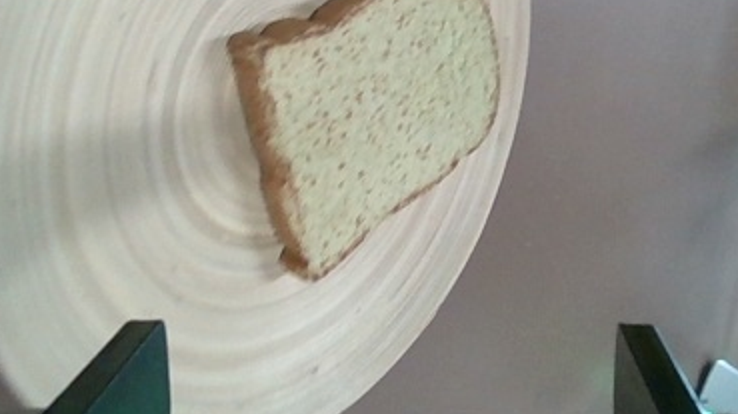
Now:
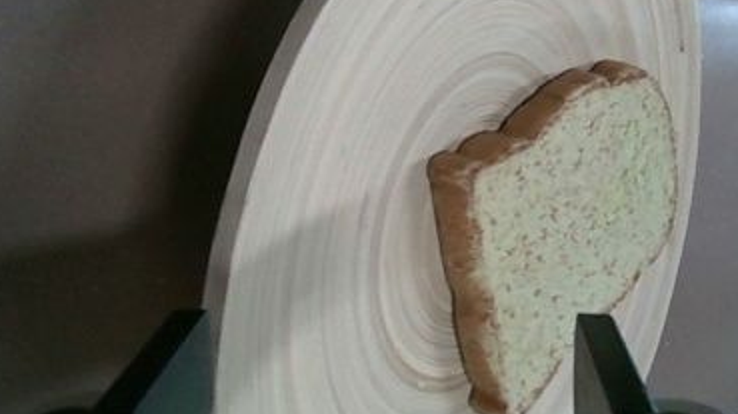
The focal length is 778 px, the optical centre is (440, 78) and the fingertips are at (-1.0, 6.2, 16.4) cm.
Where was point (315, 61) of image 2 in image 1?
out of view
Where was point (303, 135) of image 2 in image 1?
out of view
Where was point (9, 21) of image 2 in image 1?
out of view
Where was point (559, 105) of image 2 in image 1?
out of view
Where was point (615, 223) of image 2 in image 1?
[429, 112]
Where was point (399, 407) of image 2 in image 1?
[199, 254]
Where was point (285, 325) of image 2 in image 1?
[57, 161]
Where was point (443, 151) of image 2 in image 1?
[244, 31]
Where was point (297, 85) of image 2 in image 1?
out of view
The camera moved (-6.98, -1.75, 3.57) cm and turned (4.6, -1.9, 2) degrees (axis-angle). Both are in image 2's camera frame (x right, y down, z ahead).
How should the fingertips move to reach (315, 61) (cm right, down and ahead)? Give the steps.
Same point in image 1: out of view, so can't triangulate
Depth by eye: about 18.5 cm
Right of the camera = (x - centre x) * depth / focal length = (315 - 440) * 18.5 / 778 = -3.0 cm
Down from the camera = (y - centre y) * depth / focal length = (61 - 78) * 18.5 / 778 = -0.4 cm
Offset = (right, down, depth) - fingertips = (-3.0, -0.4, 18.5) - (-1.0, 6.2, 16.4) = (-2.0, -6.6, 2.1) cm
Would closing now pinch that exact spot? no
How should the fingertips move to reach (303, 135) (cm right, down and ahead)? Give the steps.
Same point in image 1: out of view, so can't triangulate
Depth by eye: about 19.4 cm
Right of the camera = (x - centre x) * depth / focal length = (303 - 440) * 19.4 / 778 = -3.4 cm
Down from the camera = (y - centre y) * depth / focal length = (135 - 78) * 19.4 / 778 = 1.4 cm
Offset = (right, down, depth) - fingertips = (-3.4, 1.4, 19.4) - (-1.0, 6.2, 16.4) = (-2.4, -4.8, 3.0) cm
Would closing now pinch that exact spot? no
